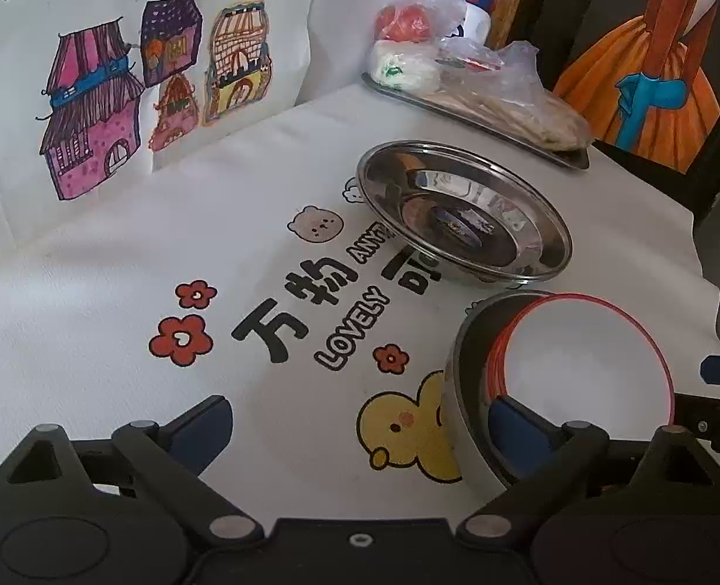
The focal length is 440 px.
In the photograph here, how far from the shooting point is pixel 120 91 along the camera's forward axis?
229 millimetres

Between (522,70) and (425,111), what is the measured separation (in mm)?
143

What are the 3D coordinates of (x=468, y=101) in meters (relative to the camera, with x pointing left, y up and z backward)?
(-0.132, 0.233, -0.485)

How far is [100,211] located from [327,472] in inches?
8.76

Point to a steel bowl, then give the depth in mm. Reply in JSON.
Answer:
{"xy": [465, 361], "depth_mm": 169}

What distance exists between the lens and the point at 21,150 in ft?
0.609

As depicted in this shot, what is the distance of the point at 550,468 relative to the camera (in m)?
0.074

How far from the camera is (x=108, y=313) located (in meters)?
0.203

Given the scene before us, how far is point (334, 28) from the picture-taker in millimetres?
427

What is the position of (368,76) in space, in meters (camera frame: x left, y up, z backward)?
(-0.011, 0.275, -0.509)

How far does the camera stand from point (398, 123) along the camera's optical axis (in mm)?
452

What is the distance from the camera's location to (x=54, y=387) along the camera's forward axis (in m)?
0.166

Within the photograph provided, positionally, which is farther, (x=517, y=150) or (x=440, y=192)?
(x=517, y=150)

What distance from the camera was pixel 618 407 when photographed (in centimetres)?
15.9

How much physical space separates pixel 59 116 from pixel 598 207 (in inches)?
19.71

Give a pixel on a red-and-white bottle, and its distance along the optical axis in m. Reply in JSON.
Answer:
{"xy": [476, 5], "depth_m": 0.505}

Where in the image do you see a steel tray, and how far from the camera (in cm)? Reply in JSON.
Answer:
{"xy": [473, 119], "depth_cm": 48.4}

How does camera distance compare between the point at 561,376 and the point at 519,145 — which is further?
the point at 519,145

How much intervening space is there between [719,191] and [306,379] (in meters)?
1.829

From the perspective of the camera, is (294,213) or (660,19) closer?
(294,213)
